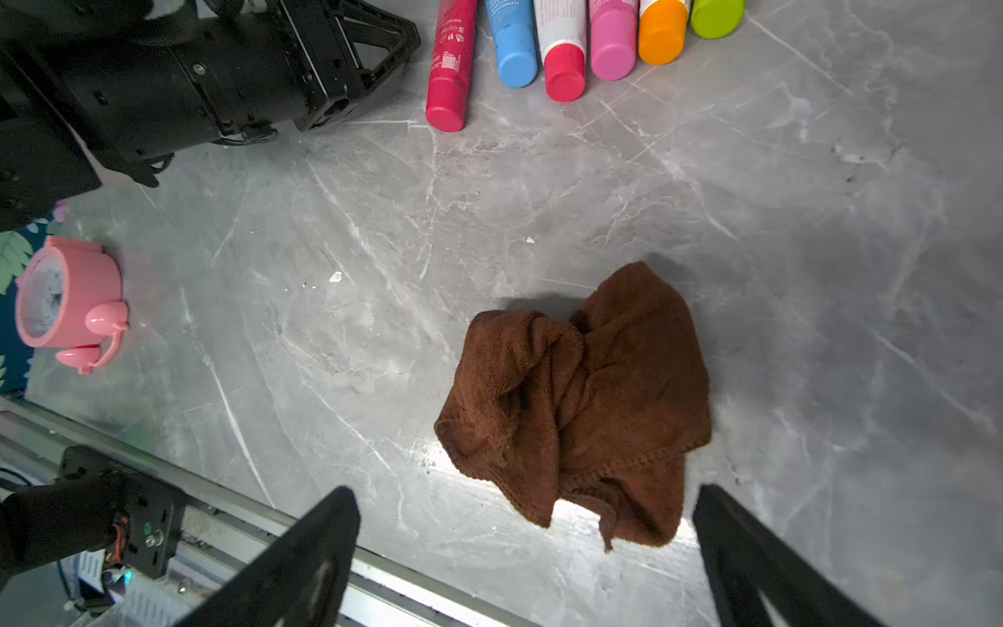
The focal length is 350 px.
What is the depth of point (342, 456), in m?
0.29
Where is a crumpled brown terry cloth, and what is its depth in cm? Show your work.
Position in the image: (586, 401)
Edges: (463, 346), (711, 439)
Size in pixels = √((711 - 463)² + (439 - 346)²) = 265 px
Physical size ≈ 14.7 cm
Depth = focal length × physical size / size in pixels = 350 × 14.7 / 265 = 19.4 cm
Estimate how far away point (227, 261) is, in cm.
35.7
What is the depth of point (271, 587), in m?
0.07
